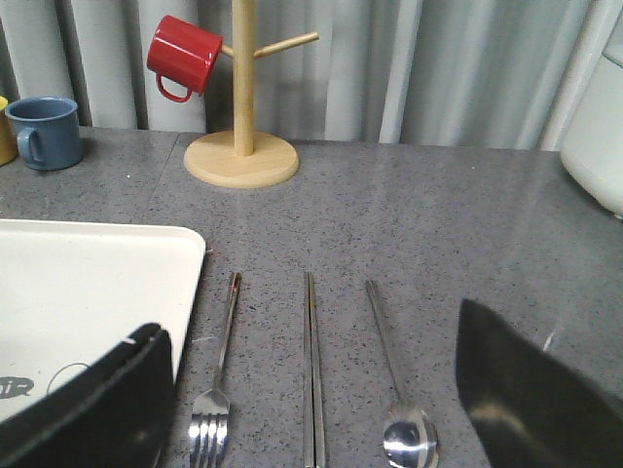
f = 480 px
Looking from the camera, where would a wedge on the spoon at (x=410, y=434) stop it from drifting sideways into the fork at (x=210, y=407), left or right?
left
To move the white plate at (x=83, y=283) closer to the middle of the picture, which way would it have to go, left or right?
right
